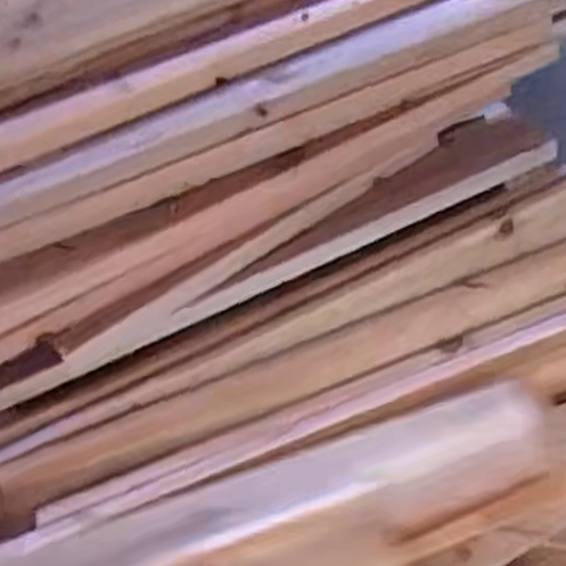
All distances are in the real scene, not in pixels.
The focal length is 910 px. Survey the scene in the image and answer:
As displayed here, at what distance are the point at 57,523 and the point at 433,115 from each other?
15.95 inches

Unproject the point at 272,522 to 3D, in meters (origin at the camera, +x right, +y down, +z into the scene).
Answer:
(-0.006, 0.147, 0.565)

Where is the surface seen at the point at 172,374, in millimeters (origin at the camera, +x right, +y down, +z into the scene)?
(-80, 66, 659)

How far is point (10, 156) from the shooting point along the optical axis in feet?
2.057

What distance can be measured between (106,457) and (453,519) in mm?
241

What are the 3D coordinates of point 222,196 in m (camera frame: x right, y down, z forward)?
(-0.043, -0.062, 0.652)

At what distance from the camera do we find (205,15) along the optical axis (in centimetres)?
68.1

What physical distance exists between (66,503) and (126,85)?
0.296 metres

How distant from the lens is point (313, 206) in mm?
693

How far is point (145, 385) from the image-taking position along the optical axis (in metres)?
0.659

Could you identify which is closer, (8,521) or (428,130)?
(8,521)

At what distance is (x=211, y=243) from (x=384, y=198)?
0.475 ft

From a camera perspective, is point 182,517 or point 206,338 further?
point 206,338

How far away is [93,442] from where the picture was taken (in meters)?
0.644

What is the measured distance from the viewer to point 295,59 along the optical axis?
653mm

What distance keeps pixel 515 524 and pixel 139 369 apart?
0.297 m

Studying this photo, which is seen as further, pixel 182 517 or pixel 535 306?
pixel 535 306

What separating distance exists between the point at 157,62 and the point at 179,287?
16.7 centimetres

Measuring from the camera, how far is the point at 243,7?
69.8cm

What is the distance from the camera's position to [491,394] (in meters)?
0.639

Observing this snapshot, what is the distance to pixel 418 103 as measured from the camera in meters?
0.683
